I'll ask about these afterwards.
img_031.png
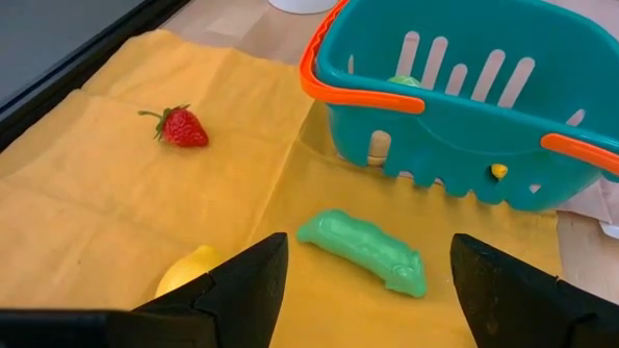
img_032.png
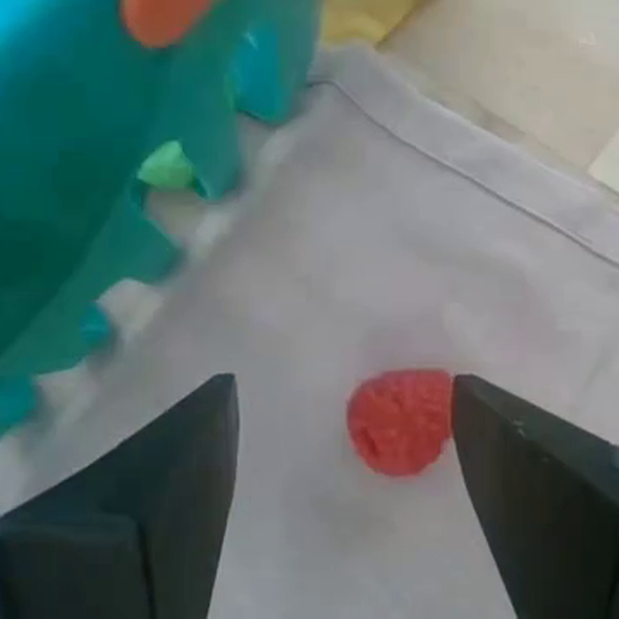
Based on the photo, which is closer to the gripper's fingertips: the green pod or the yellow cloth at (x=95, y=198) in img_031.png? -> green pod
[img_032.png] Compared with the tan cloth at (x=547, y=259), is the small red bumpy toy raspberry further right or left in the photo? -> left
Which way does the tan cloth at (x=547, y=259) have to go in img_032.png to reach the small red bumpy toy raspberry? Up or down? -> down
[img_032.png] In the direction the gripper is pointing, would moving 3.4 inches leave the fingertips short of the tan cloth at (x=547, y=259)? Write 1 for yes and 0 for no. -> 0
